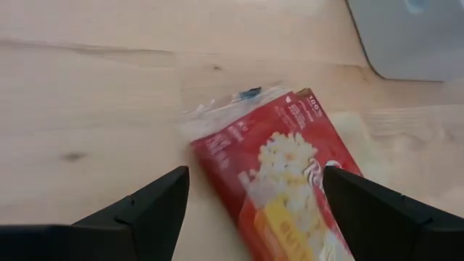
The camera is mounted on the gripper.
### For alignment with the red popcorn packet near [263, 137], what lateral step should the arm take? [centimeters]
Right 0.8cm

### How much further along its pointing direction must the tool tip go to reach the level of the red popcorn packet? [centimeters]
3.7cm

